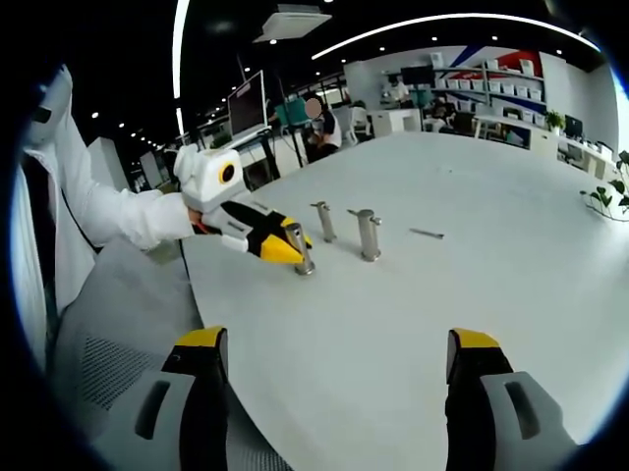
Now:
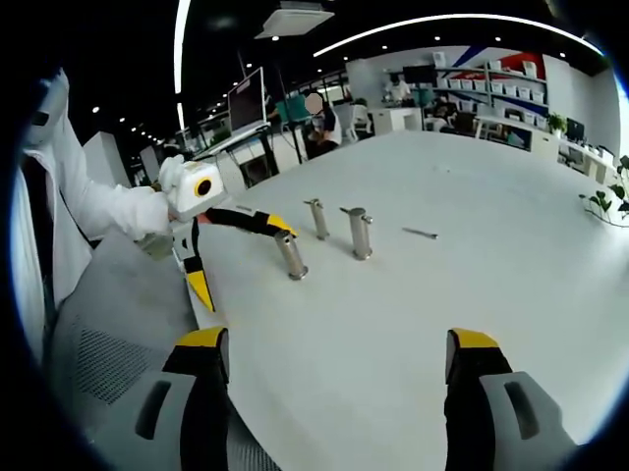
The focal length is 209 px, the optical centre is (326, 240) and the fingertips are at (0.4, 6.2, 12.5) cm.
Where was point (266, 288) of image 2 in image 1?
[274, 290]
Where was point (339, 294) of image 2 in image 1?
[348, 295]
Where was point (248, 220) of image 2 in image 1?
[261, 219]
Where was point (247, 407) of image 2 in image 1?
[257, 411]
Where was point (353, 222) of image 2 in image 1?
[361, 223]
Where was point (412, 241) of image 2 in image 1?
[419, 241]
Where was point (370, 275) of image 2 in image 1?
[376, 276]
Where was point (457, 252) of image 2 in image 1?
[462, 252]
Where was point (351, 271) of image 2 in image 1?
[358, 272]
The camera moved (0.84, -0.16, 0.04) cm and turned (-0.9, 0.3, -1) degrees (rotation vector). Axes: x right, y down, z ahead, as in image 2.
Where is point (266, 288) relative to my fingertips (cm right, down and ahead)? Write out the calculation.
Same point in image 1: (274, 290)
Lens distortion: small
Without the rotation = (274, 290) rotated by (0.9, -0.3, 1) degrees = (272, 286)
Disparity in x = 272 − 266 = 6 px, too small to triangulate
Estimated depth ≈ 25.4 cm
Right of the camera ≈ -7.6 cm
Down from the camera ≈ 6.2 cm
Offset = (right, down, depth) − fingertips = (-7.6, 6.2, 25.4) − (0.4, 6.2, 12.5) = (-8.0, 0.0, 12.9) cm
Is that point where the fingertips would close? no
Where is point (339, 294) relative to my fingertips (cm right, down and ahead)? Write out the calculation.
Same point in image 1: (348, 295)
Lens distortion: small
Without the rotation = (348, 295) rotated by (0.9, -0.3, 1) degrees = (346, 292)
Disparity in x = 346 − 339 = 7 px, too small to triangulate
Estimated depth ≈ 22.5 cm
Right of the camera ≈ 1.4 cm
Down from the camera ≈ 6.0 cm
Offset = (right, down, depth) − fingertips = (1.4, 6.0, 22.5) − (0.4, 6.2, 12.5) = (1.0, -0.2, 10.0) cm
Is that point where the fingertips would close? no
